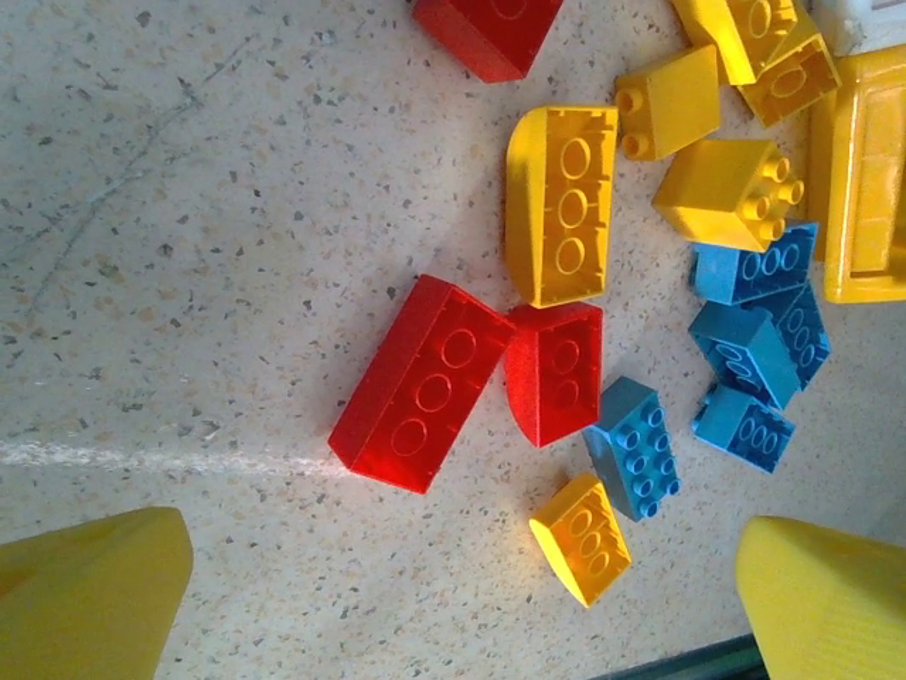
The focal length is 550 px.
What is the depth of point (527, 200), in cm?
17.8
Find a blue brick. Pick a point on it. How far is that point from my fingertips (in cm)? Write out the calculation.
Where the fingertips would meet: at (460, 541), depth ~ 9.3 cm
Blue brick: at (627, 442), depth ~ 23.9 cm
Forward = object depth - fingertip depth = 23.9 - 9.3 = 14.6 cm
Right of the fingertips ~ 7.5 cm
Down from the fingertips ~ 1.1 cm
Straight-line distance = sqrt(forward**2 + right**2 + down**2) = sqrt(14.6**2 + 7.5**2 + 1.1**2) = 16.5 cm
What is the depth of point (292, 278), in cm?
16.2
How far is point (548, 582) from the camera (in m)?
0.272
